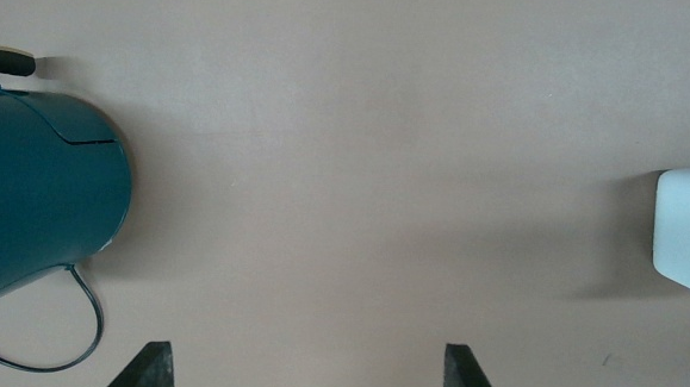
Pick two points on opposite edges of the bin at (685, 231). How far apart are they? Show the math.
Actual span ≈ 14.0 cm
Edge pixels: (683, 169), (683, 285)
Apparent span = 285 - 169 = 116 px
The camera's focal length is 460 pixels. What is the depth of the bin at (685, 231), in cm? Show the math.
Distance = focal length * actual span / apparent span = 460 * 14.0 / 116 = 55.5 cm
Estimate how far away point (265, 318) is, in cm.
65.1
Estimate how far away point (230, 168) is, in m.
0.620
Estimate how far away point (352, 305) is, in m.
0.644
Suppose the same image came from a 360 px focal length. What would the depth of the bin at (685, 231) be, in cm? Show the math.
Distance = focal length * actual span / apparent span = 360 * 14.0 / 116 = 43.4 cm
